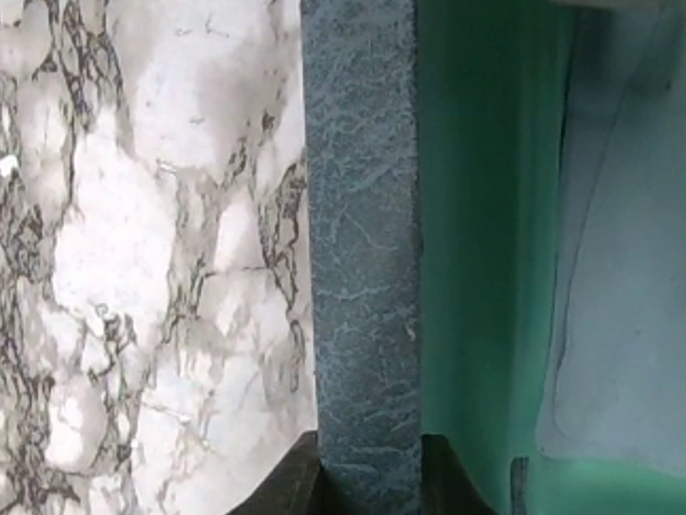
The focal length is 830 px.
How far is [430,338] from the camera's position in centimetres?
12.5

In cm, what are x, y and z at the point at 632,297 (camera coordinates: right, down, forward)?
(6.1, 0.8, 17.1)

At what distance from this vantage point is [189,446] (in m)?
0.25

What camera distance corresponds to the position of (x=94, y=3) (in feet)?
0.75

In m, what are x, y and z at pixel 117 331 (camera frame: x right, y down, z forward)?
(-0.067, 0.023, 0.254)

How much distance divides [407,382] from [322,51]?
0.04 metres

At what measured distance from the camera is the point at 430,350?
12.6 centimetres

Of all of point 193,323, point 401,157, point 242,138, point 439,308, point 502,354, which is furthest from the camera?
point 193,323

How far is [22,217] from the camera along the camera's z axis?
0.853ft

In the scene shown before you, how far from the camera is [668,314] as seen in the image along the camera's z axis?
6.62 inches

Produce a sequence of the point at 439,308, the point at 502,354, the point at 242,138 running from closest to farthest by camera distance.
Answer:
the point at 439,308
the point at 502,354
the point at 242,138

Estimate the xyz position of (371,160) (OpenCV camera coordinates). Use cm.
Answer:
(0.4, -1.2, 10.7)

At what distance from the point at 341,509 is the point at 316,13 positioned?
6.8 centimetres

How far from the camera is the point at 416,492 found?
4.41 inches

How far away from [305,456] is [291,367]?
0.10 m

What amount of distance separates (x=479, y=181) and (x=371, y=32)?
40 millimetres

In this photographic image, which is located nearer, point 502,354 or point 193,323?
point 502,354

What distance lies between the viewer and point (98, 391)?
26.4 centimetres

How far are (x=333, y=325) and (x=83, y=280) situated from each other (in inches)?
6.32

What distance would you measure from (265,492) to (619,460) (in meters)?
0.10

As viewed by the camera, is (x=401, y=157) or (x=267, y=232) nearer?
(x=401, y=157)

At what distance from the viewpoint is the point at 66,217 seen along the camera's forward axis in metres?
0.25
